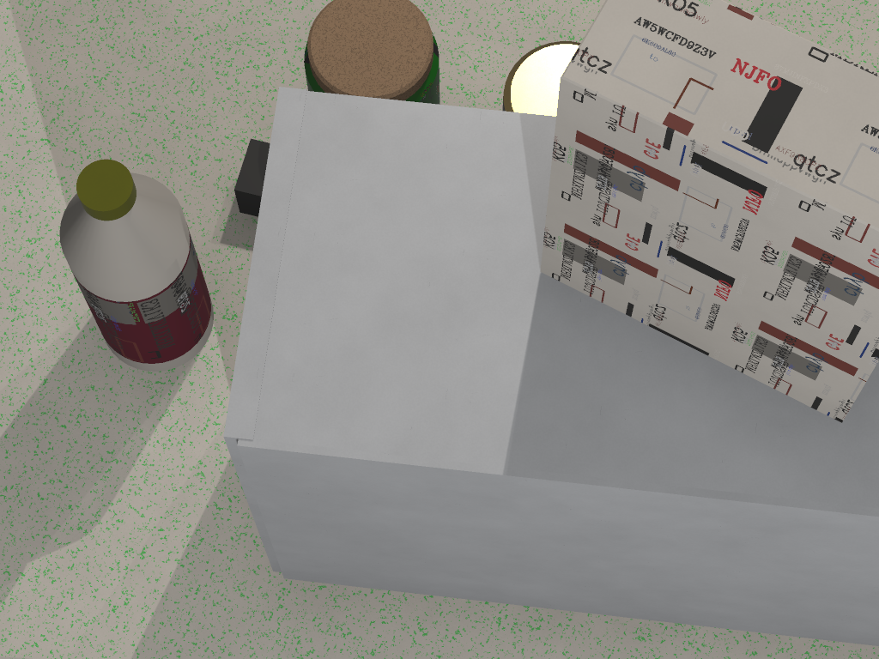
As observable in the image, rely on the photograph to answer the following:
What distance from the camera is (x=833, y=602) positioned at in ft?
3.685

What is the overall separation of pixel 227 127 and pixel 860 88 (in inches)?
24.00

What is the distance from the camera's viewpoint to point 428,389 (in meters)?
0.977

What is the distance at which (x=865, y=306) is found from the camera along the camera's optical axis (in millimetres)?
843

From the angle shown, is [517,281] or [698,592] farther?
[698,592]

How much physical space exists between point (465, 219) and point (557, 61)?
245 mm

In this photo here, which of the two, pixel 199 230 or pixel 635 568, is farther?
pixel 199 230

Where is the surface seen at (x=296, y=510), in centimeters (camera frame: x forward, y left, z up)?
(107.0, 7.4, -9.3)

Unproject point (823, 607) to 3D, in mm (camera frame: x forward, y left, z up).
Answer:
(1137, -211, -153)

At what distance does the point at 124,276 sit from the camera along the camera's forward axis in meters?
1.133

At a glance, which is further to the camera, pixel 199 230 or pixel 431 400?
pixel 199 230

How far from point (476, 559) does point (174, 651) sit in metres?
0.207

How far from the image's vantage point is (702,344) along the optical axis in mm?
971

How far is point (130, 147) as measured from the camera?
1324 mm

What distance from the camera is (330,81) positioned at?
3.985ft

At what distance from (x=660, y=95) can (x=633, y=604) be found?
0.460m

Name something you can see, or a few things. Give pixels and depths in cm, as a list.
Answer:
- bottle (136, 267): 113.1 cm

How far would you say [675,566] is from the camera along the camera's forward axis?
1.089m
